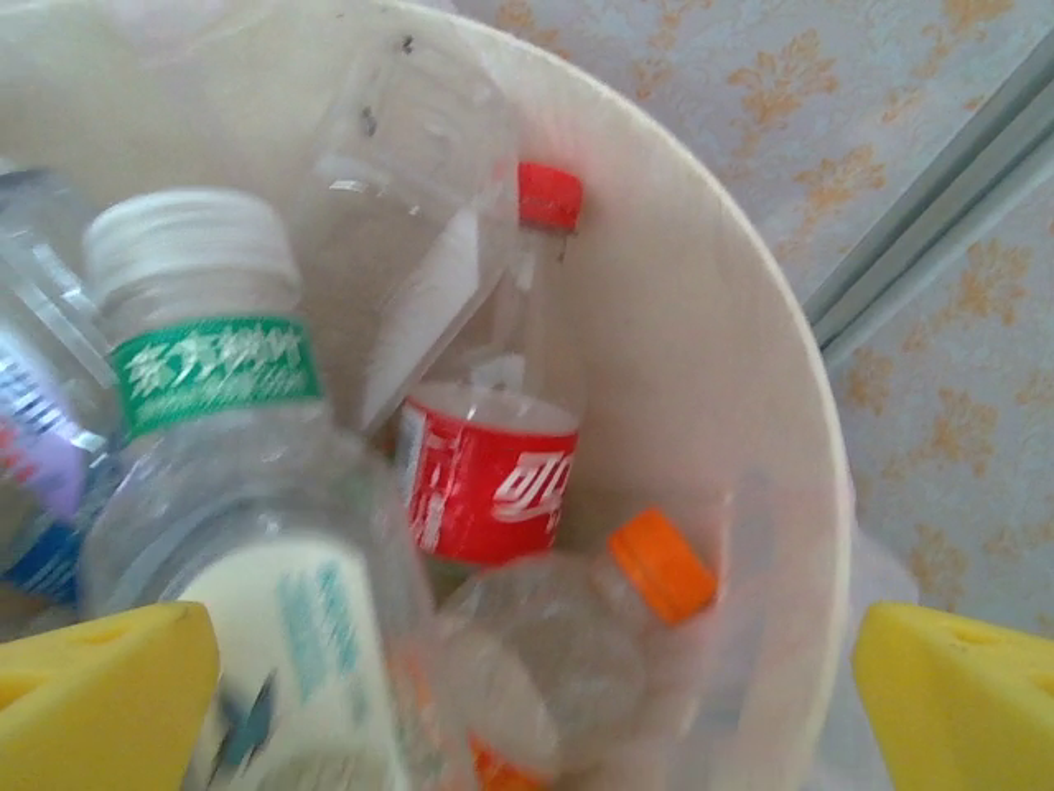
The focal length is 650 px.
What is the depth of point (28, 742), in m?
0.061
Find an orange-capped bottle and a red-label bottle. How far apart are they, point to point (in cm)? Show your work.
Orange-capped bottle: at (659, 564), depth ≈ 17.1 cm
Red-label bottle: at (491, 478), depth ≈ 19.9 cm
Gap across the image ≈ 5.0 cm
Depth gap = 19.9 − 17.1 = 2.8 cm
Distance = √(gap across the image² + depth gap²) = √(5.0² + 2.8²) = 5.7 cm
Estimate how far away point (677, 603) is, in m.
0.168
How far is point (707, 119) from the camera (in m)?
0.352
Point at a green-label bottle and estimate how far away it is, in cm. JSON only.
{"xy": [206, 355], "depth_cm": 12.4}
